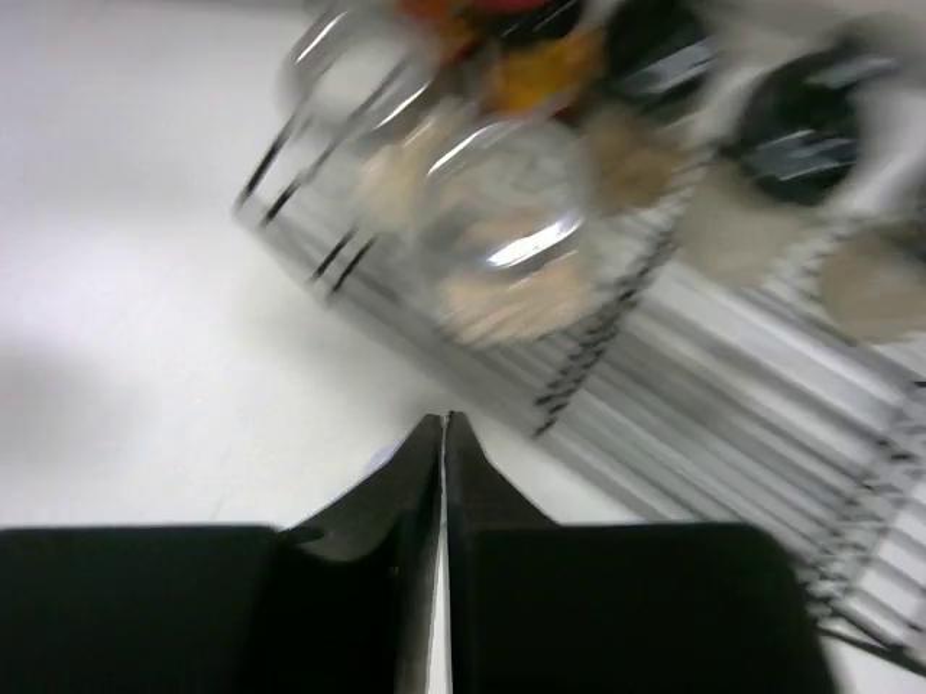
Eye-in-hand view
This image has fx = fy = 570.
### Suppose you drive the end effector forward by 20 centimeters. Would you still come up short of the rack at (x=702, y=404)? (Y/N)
N

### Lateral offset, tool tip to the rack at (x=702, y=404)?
0.185 meters right

